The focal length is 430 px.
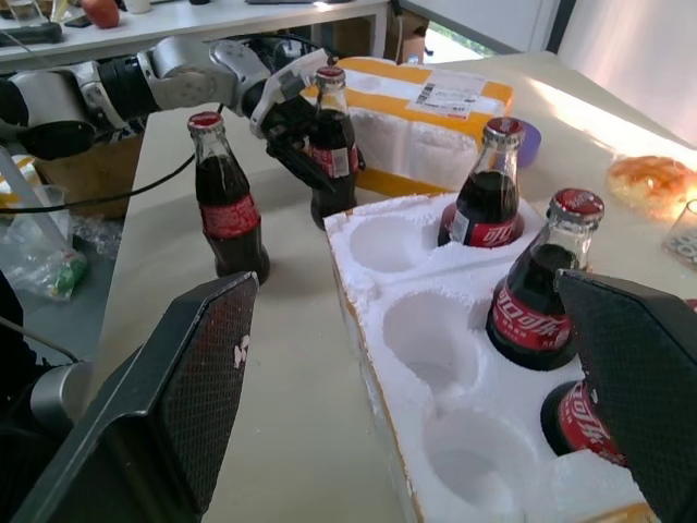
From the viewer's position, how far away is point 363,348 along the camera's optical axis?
279 millimetres

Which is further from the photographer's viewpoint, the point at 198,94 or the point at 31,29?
the point at 31,29

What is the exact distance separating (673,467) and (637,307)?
2.5cm

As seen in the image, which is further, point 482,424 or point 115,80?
point 115,80

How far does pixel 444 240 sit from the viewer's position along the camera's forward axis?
0.352 m

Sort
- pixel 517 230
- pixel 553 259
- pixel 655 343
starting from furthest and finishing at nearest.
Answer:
1. pixel 517 230
2. pixel 553 259
3. pixel 655 343

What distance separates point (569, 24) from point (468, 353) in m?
0.981

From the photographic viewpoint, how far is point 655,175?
511 mm

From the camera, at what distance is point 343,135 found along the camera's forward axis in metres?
0.430

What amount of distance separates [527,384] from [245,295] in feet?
0.767

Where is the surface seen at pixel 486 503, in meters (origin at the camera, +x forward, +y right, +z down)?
(0.213, 0.072, 0.123)

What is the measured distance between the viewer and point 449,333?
0.306m

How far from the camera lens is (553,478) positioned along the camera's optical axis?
0.706ft

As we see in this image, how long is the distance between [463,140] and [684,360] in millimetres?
437

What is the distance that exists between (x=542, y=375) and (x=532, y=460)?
2.37 inches

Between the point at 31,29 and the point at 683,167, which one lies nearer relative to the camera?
the point at 683,167

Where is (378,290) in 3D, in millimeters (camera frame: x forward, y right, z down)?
(303, 25, 22)

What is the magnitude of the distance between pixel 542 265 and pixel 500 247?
0.080m

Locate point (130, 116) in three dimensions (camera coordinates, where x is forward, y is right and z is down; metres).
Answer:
(0.430, -0.215, -0.144)

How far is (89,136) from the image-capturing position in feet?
1.354

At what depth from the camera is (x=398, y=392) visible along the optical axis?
24.5 cm

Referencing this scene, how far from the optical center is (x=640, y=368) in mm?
72

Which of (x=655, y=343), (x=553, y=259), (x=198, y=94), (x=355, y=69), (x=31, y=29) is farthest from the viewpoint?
(x=31, y=29)
